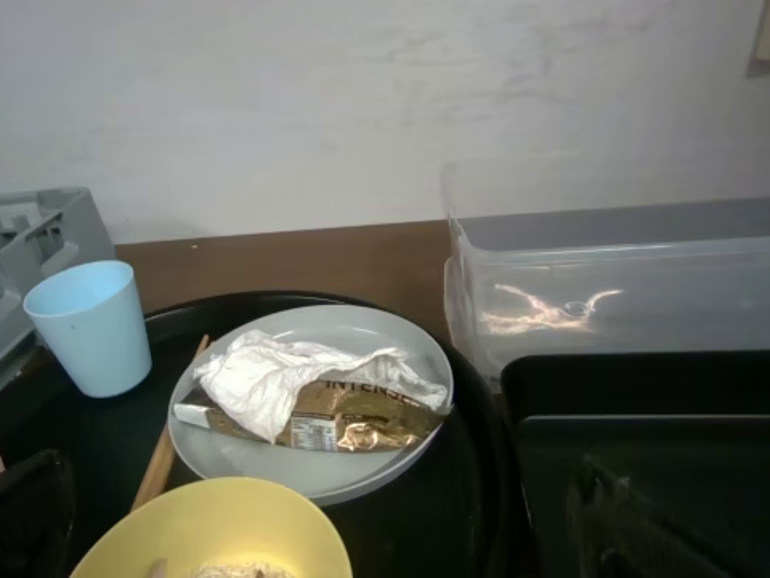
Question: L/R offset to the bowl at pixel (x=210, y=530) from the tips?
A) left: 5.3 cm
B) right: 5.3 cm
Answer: A) left: 5.3 cm

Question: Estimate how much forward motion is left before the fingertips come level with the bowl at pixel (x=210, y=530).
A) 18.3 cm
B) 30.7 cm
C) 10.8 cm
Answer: C) 10.8 cm

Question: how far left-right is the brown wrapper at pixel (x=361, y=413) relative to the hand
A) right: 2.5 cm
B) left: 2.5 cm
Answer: A) right: 2.5 cm

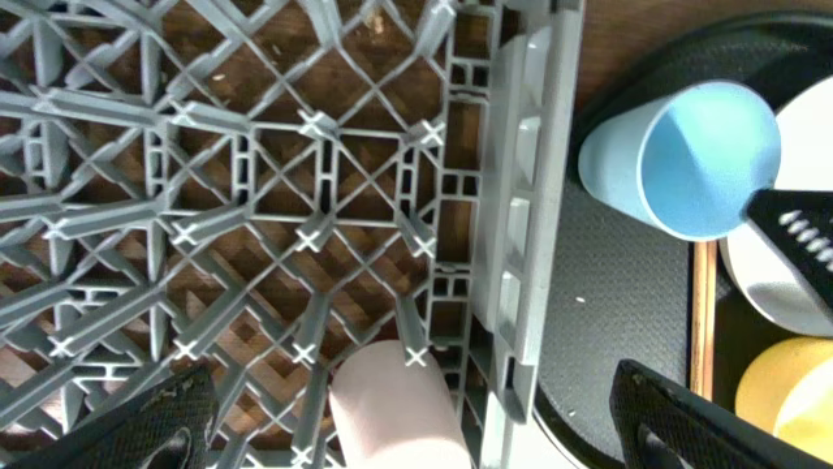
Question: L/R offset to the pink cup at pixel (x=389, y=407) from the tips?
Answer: Left: 1.4 cm.

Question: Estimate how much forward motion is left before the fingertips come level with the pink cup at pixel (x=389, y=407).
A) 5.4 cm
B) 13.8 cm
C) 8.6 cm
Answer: C) 8.6 cm

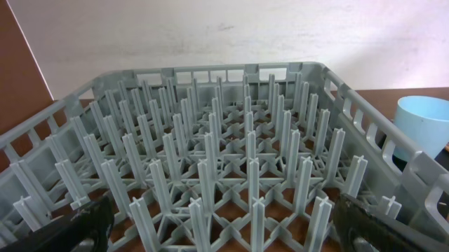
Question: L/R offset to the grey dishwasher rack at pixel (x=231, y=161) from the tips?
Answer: Right: 1.0 cm.

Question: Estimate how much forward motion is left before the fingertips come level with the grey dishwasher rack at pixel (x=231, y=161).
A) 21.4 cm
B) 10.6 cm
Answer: A) 21.4 cm

